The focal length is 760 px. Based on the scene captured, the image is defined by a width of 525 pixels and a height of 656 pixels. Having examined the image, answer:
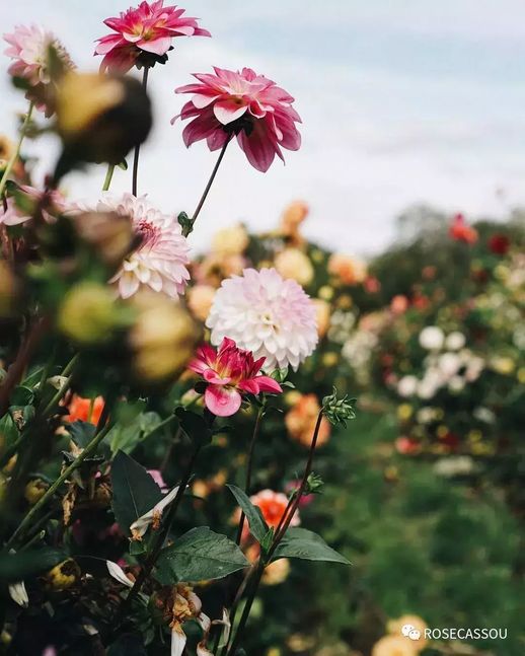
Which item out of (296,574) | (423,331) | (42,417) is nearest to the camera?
(42,417)

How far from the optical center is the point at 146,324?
1.14ft

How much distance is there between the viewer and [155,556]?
61cm

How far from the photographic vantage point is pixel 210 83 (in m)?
0.70

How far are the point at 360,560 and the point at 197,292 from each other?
160 centimetres

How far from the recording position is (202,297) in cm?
187

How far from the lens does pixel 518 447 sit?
13.4 feet

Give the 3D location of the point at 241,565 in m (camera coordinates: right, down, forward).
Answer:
(-0.02, 0.19, 0.60)

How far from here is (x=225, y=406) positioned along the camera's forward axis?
2.06 ft

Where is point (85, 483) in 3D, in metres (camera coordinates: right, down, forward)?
(-0.16, 0.14, 0.68)

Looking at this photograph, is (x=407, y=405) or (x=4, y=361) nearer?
(x=4, y=361)

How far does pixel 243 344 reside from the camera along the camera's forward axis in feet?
2.56

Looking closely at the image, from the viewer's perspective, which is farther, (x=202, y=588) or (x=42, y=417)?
(x=202, y=588)

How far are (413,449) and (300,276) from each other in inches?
97.7

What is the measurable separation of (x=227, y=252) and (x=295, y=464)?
0.72 metres

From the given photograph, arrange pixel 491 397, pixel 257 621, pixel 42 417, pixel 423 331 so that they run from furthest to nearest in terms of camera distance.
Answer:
1. pixel 423 331
2. pixel 491 397
3. pixel 257 621
4. pixel 42 417

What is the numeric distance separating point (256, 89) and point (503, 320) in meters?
4.32

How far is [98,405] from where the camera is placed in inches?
40.2

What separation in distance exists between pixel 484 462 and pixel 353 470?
2.98 ft

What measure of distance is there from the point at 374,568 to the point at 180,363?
2704 mm

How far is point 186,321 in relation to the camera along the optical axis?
359 millimetres

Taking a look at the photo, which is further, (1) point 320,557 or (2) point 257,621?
(2) point 257,621

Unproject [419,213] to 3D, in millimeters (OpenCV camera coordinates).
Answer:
(2493, -1824, 12172)
